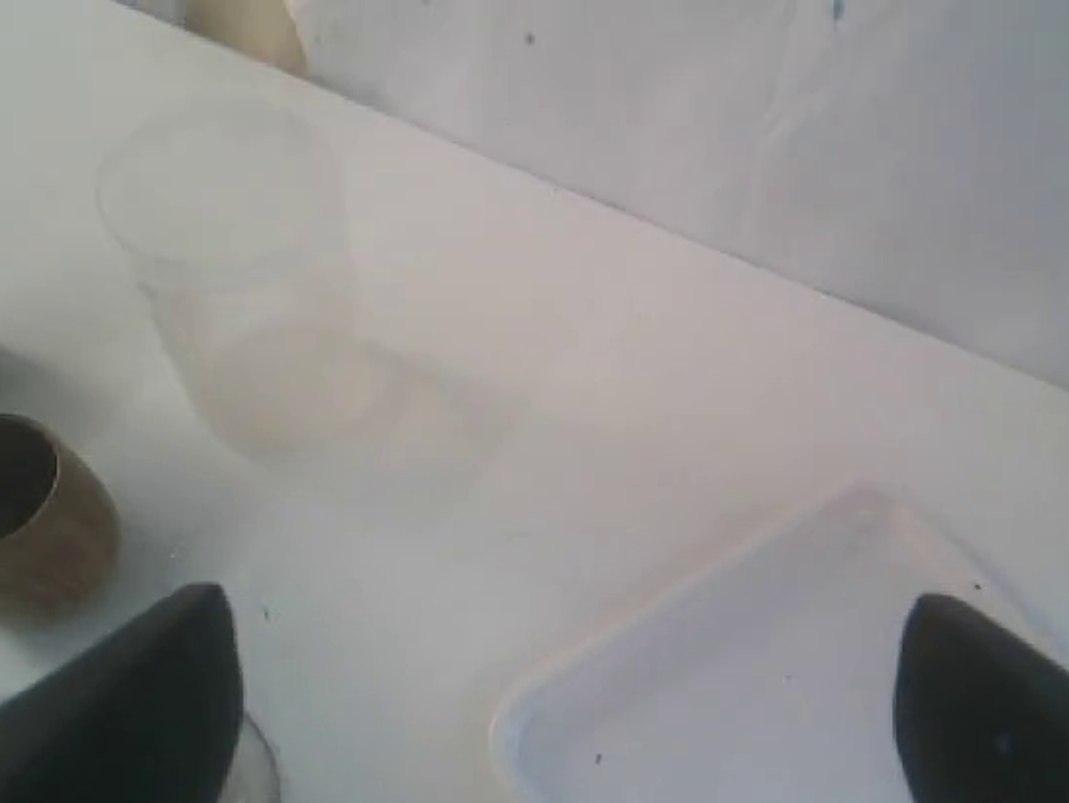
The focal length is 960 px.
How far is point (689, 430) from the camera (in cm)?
49.7
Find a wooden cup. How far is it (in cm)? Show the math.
Location: (24, 529)
Edge pixels: (27, 419), (27, 627)
Size in the image = 627 - 419 = 208 px
Actual size ~ 8.6 cm
Depth = focal length * actual size / size in the image = 960 * 8.6 / 208 = 39.7 cm
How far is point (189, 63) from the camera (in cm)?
65.3
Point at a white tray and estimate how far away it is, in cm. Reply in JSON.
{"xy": [705, 774], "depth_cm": 39.9}
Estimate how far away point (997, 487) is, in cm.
48.4
